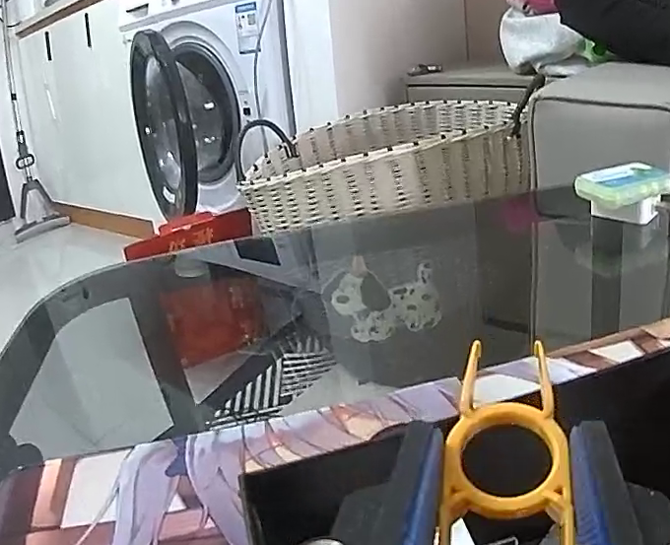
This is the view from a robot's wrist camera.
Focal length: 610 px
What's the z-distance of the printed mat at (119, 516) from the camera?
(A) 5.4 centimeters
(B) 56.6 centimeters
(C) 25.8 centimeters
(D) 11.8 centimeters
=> C
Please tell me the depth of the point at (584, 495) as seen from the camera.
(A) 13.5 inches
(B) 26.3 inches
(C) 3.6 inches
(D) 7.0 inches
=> C
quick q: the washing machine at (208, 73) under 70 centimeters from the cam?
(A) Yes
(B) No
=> B
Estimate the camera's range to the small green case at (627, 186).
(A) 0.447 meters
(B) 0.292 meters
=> A
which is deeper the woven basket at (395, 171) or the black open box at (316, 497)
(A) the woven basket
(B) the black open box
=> A
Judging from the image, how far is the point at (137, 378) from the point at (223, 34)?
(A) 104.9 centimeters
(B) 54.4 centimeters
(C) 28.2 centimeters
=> A
